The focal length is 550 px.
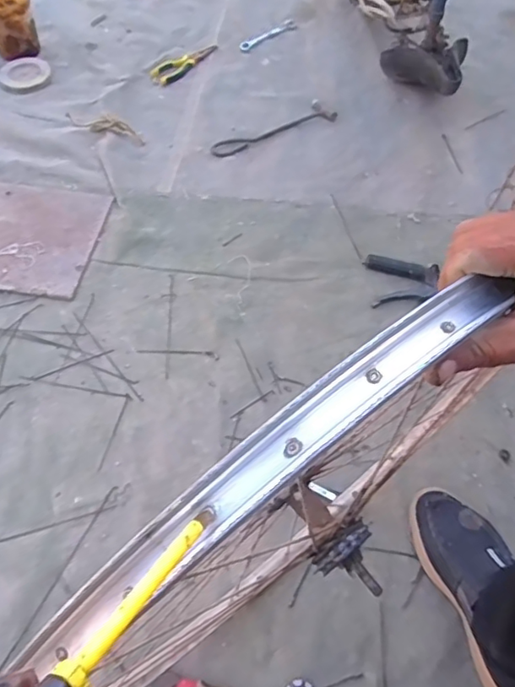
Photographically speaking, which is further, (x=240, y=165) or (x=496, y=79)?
(x=496, y=79)

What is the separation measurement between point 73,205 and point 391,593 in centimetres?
89.0

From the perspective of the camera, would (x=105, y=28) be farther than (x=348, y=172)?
Yes

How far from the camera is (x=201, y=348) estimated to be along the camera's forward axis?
93.9 centimetres

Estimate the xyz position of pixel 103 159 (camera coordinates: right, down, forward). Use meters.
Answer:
(-0.328, -0.391, 1.164)

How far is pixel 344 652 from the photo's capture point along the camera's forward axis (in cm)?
69.7

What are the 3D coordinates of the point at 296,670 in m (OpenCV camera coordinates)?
(0.049, 0.412, 0.689)

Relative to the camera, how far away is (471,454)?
2.757ft

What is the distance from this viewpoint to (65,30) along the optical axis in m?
1.401

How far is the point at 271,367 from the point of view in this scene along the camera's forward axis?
920 mm

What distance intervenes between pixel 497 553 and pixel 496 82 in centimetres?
127.6

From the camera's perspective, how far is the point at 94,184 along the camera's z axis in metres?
1.124

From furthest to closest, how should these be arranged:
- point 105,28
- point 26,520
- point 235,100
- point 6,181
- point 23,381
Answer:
point 105,28 → point 235,100 → point 6,181 → point 23,381 → point 26,520

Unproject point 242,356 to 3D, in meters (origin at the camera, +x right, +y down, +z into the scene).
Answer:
(-0.025, 0.022, 0.932)

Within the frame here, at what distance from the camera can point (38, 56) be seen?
1.344m

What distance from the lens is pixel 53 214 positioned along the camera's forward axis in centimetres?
107.0

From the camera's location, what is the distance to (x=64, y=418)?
869 mm

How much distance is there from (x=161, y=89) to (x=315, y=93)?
0.367 metres

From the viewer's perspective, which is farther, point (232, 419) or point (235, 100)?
point (235, 100)

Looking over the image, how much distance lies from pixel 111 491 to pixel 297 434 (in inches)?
25.26

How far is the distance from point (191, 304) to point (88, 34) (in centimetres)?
89.1

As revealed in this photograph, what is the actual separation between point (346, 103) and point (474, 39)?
56.0 centimetres

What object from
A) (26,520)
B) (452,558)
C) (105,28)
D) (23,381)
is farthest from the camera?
(105,28)
